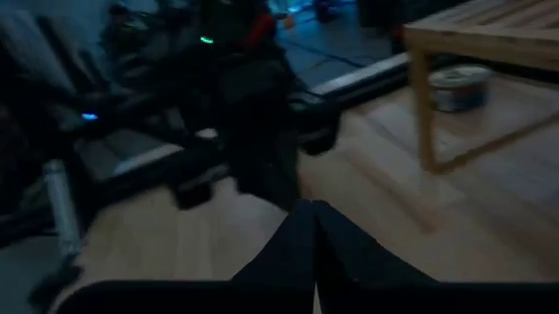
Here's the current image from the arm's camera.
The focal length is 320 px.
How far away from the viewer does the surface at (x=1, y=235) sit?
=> 544mm.
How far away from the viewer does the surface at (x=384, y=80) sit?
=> 620mm.
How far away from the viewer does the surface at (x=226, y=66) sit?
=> 294mm.
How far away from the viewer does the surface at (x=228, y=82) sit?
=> 288mm.
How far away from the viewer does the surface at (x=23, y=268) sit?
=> 465mm.
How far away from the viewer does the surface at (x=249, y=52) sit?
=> 297mm.
